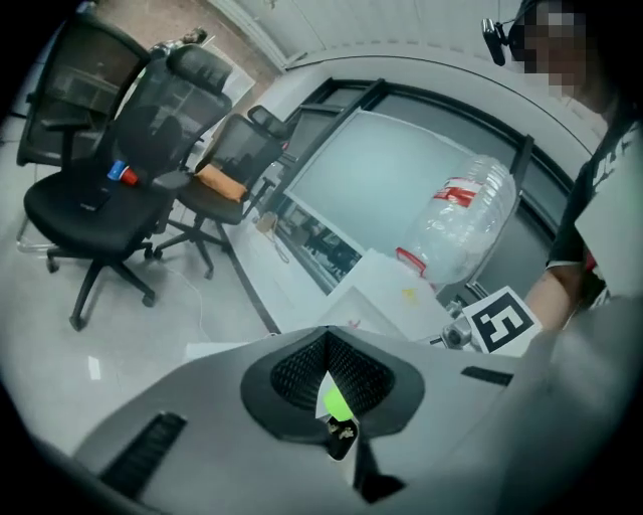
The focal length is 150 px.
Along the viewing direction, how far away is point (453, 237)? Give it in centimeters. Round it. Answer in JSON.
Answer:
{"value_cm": 33}
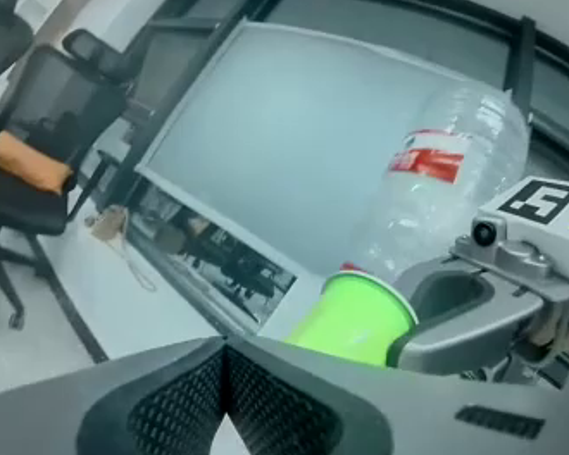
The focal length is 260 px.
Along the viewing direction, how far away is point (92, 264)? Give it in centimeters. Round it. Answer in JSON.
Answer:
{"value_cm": 92}
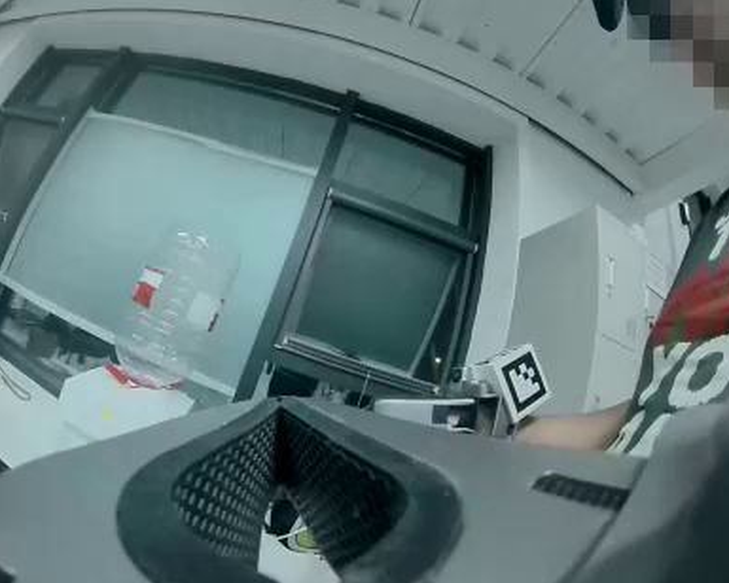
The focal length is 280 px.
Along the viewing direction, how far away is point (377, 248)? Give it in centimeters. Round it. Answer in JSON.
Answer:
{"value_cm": 154}
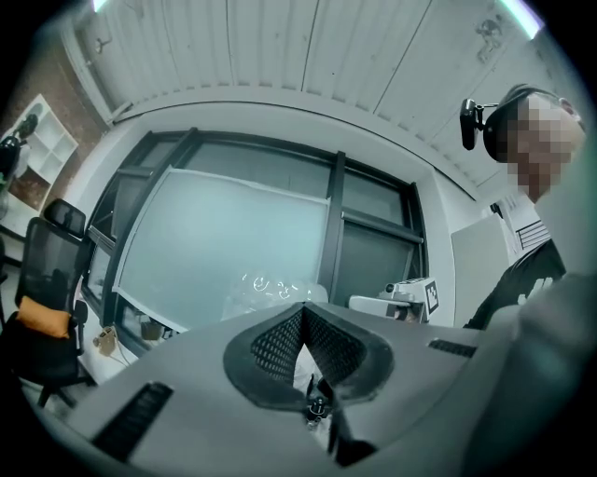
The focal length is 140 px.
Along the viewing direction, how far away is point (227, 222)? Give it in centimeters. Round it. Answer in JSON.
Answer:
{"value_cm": 96}
